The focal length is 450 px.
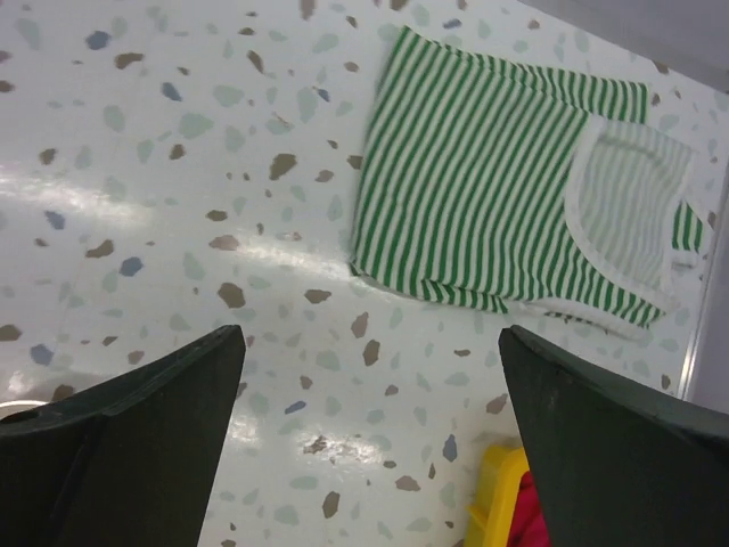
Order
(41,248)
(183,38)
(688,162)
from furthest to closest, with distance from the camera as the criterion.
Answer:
(688,162) > (183,38) > (41,248)

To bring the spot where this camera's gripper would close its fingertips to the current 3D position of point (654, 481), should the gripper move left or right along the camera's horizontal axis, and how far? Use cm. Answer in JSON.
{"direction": "right", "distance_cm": 4.4}

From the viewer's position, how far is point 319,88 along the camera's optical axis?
0.339 metres

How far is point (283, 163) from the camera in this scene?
333 millimetres

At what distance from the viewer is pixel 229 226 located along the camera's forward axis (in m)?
0.325

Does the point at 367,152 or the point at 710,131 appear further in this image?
the point at 710,131

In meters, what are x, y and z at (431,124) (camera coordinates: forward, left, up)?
(0.347, -0.045, 0.121)

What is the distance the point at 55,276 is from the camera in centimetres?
30.0

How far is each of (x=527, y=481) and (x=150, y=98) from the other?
387 millimetres

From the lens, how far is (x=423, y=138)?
34.6 centimetres

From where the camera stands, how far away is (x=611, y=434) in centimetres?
8.0

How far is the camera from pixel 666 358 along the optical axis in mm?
409

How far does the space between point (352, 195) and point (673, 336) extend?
32.4cm

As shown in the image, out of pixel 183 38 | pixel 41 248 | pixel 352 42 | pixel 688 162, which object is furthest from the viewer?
pixel 688 162

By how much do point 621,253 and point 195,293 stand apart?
1.134 feet

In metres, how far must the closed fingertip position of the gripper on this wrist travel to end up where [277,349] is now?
0.198

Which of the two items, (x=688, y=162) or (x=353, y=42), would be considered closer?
(x=353, y=42)

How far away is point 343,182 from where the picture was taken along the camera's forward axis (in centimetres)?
34.3

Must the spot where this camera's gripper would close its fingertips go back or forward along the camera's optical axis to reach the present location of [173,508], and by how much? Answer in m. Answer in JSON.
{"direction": "back", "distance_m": 0.050}

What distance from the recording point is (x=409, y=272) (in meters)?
0.321

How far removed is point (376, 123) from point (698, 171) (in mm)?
315

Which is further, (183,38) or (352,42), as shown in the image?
(352,42)

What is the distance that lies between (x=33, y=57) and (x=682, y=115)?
0.529 metres

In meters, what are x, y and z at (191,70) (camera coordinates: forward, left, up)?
(0.319, 0.131, 0.151)

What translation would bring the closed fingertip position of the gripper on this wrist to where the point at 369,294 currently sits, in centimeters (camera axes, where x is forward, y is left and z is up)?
(19.8, 0.2, 0.7)

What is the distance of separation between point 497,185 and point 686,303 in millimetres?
223

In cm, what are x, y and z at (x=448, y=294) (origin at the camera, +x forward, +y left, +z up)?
(33.1, -5.5, -1.0)
